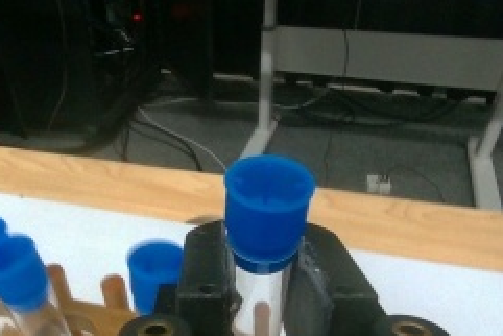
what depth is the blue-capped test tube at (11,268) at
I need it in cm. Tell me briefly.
Looks like 12.1 centimeters.
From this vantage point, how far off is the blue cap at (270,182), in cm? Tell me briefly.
The blue cap at (270,182) sits about 7.2 centimeters away.
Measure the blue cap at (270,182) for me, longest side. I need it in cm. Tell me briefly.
Probably 2.0 centimeters.
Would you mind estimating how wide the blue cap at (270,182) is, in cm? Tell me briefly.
Close to 1.2 centimeters.
